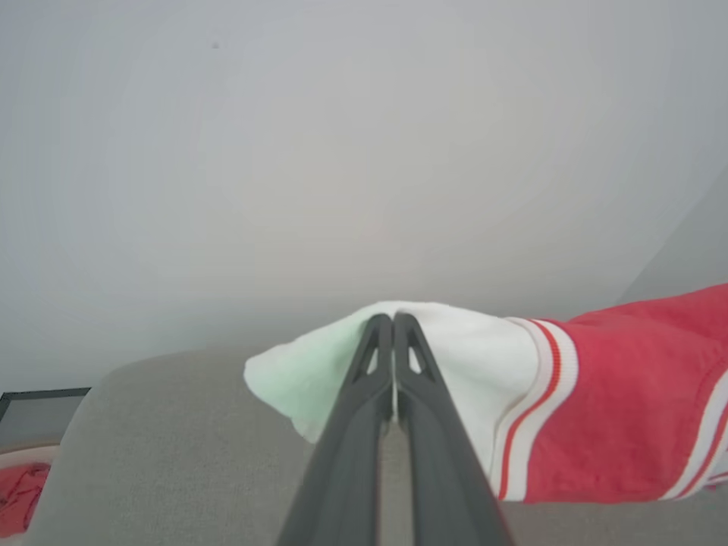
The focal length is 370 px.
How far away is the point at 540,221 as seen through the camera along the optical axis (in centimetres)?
61.1

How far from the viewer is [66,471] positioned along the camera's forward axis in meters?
0.416

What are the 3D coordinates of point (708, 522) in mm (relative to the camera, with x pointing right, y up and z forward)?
(414, -302, 378)

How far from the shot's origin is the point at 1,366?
0.736m

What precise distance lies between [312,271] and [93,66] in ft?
1.209

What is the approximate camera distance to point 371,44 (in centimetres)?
41.4

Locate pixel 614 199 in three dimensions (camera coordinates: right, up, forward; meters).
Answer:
(0.423, 0.126, 0.591)

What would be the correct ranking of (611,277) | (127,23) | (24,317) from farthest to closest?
1. (611,277)
2. (24,317)
3. (127,23)

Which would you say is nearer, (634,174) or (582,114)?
(582,114)

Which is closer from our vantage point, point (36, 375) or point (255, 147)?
point (255, 147)

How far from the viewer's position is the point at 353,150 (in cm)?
49.6

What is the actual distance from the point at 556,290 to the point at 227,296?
64.3cm

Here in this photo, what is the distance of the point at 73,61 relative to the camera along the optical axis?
0.401 meters

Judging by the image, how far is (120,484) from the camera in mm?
403

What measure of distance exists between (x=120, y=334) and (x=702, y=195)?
3.539 ft

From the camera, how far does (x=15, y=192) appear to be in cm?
49.3

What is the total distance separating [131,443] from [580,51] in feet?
2.310

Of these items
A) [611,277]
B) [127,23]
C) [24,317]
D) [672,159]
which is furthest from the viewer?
[611,277]

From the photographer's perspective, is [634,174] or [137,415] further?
[634,174]

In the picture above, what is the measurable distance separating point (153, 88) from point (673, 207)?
31.92 inches

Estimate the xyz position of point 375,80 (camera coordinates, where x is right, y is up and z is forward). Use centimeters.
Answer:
(1.4, 22.3, 44.0)

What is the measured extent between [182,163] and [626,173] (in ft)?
2.129

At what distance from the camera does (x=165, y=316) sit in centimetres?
67.7
